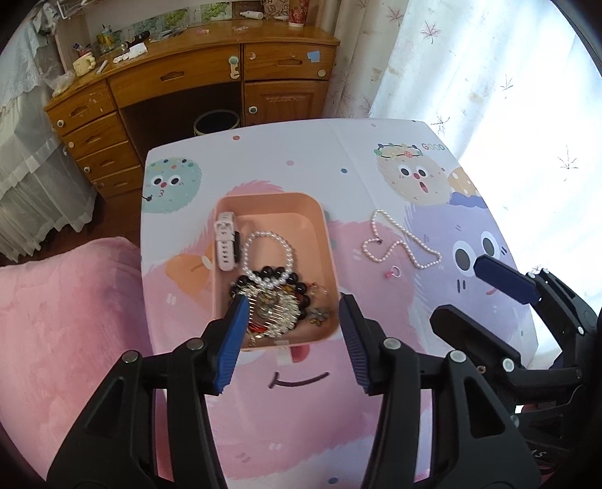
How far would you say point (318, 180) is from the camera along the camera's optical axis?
0.362 metres

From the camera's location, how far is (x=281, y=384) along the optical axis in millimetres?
226

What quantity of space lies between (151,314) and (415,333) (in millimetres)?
350

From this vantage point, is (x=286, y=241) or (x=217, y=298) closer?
(x=217, y=298)

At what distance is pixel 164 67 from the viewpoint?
535 millimetres

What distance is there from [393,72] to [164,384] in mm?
703

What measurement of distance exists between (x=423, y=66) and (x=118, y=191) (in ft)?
4.627

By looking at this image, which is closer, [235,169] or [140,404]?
[140,404]

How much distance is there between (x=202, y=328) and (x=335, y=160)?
336mm

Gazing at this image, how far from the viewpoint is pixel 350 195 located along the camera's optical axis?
1.166 feet

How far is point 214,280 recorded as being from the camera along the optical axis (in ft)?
0.741

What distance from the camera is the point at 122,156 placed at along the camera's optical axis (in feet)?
2.595

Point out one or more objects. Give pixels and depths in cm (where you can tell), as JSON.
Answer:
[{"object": "small pink ring", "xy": [393, 272]}, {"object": "long pearl necklace", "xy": [397, 240]}, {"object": "white pearl bracelet", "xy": [267, 256]}, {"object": "silver leaf-shaped brooch", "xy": [280, 312], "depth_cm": 23.5}, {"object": "white smartwatch", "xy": [226, 241], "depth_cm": 24.0}, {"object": "pink blanket", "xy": [68, 320]}]

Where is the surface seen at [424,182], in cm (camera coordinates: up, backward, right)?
(10.5, -39.7, 25.3)

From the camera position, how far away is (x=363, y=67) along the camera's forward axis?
1.895 feet

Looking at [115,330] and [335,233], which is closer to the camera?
[335,233]

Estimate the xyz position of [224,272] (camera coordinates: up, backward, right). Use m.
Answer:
(-0.042, -0.257, -0.083)

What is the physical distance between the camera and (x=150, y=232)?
0.290 meters
